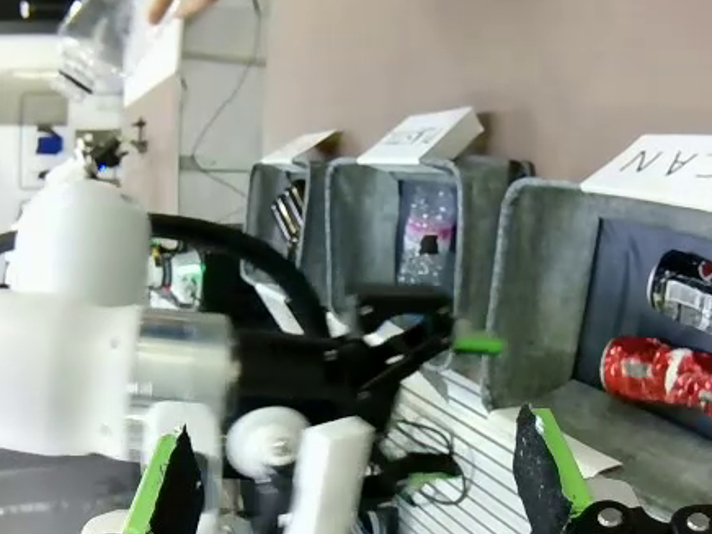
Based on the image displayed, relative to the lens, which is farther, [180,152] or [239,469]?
[180,152]

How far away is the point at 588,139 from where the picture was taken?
54.6 cm

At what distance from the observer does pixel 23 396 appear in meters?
0.25

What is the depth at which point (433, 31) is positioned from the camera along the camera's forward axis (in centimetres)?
74.2

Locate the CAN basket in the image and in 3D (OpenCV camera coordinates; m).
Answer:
(528, 294), at (0.165, 0.025, 0.555)

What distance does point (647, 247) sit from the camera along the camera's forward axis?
48.9 centimetres

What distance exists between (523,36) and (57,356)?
564mm

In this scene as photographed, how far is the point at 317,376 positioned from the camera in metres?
0.30

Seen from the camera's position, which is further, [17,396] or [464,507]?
[464,507]

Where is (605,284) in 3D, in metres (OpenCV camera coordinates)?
(0.235, 0.015, 0.531)

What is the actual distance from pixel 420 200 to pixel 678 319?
35.5 cm

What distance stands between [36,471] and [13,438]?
4976mm

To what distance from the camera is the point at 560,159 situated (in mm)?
579

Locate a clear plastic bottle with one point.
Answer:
(121, 0)

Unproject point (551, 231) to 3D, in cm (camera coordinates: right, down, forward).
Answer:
(18.3, -3.5, 53.9)

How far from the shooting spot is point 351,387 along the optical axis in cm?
31.3

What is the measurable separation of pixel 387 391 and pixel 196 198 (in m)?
2.62

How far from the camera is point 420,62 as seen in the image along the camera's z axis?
0.77 m

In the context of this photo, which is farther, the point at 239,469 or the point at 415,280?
the point at 415,280
